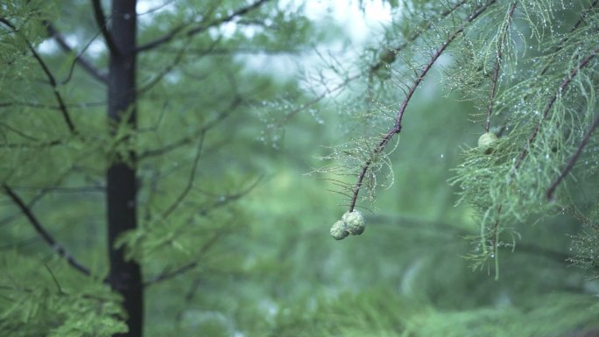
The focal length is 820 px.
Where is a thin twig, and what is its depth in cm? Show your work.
Pixel: (193, 135)
Edge pixels: (139, 160), (242, 101)
Size in the image = √((242 − 139)² + (160 − 101)²) = 119 px
Real size ≈ 45.9 cm
Distance = focal length × real size / size in the image = 820 × 45.9 / 119 = 316.3 cm
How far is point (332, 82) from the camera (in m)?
2.674
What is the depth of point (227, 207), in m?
3.194
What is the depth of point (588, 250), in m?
2.237
